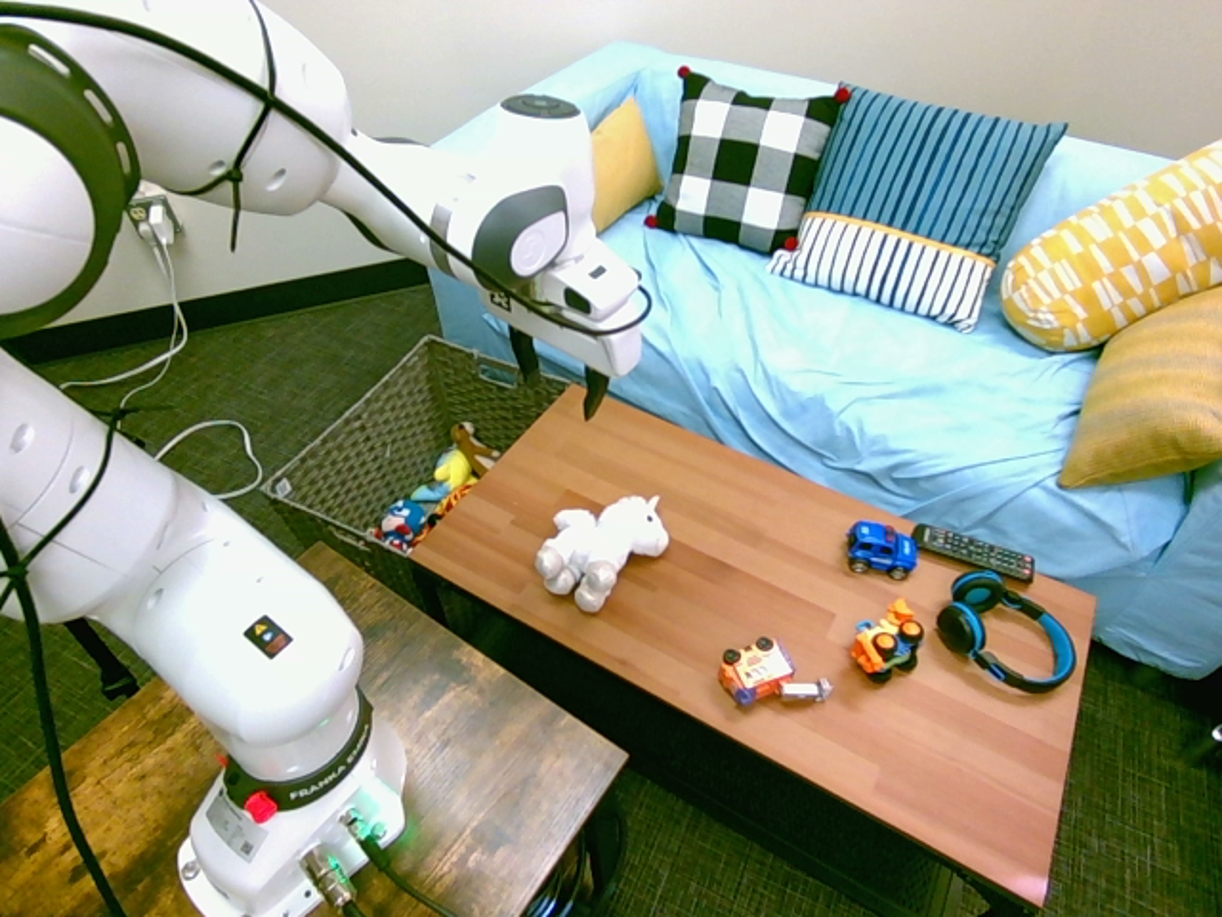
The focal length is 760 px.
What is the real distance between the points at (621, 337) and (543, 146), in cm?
19.7
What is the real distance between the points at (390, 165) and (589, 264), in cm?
19.8
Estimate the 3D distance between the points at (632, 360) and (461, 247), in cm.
23.2
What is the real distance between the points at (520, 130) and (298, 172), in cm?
26.4
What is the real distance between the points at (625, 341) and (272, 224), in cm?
39.7
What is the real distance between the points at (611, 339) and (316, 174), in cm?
37.0
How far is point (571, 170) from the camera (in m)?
0.641
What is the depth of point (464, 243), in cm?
60.1
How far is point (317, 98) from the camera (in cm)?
40.1
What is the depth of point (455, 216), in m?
0.604
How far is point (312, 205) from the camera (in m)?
0.410
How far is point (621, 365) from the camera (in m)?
0.761
